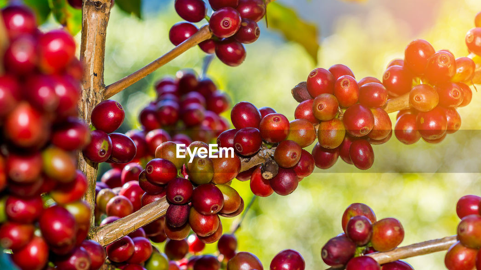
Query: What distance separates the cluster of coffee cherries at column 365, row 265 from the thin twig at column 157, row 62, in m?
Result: 0.120
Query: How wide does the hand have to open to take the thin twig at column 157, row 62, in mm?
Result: 4
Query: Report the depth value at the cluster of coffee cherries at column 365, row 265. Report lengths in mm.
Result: 260
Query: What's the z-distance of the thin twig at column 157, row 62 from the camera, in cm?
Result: 29.8
